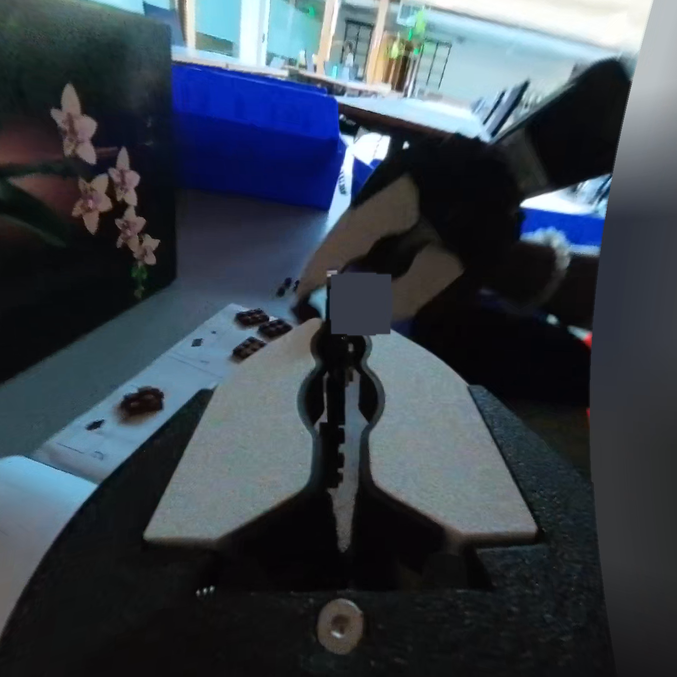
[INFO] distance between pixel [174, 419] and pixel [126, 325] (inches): 10
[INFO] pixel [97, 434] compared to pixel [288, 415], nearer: pixel [288, 415]
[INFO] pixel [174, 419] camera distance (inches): 3
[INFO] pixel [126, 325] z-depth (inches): 12
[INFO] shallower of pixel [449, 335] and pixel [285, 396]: pixel [285, 396]
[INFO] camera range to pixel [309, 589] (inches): 7
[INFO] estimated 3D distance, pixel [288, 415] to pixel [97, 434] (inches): 7
